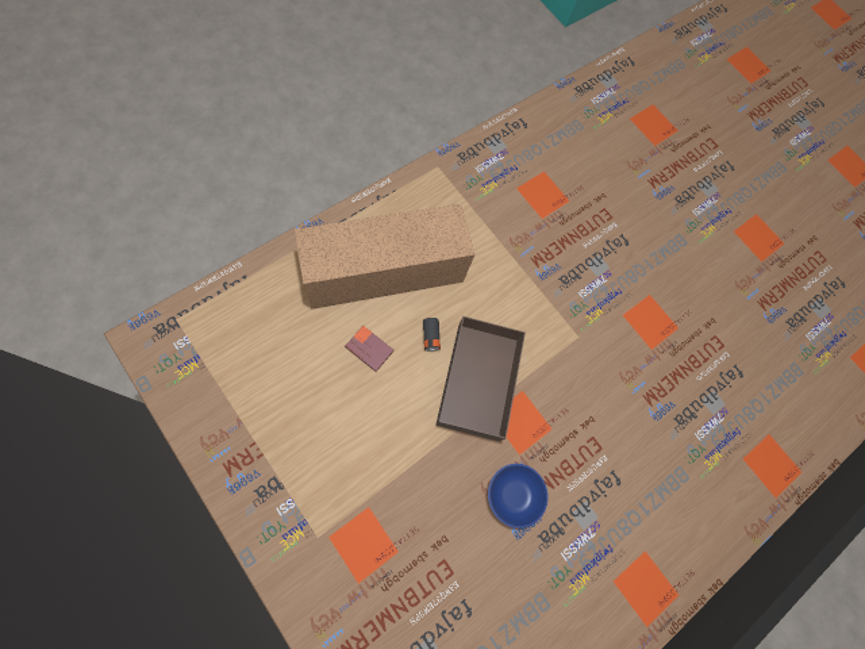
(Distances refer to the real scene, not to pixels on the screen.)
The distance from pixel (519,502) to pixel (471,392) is 18 centimetres.
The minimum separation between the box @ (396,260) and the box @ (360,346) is 5 centimetres.
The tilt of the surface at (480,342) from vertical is 90°.
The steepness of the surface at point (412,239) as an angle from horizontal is 0°.
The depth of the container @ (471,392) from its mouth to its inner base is 4 centimetres.
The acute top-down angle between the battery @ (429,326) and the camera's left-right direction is 87°.
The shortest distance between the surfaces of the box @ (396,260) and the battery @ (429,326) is 6 centimetres.
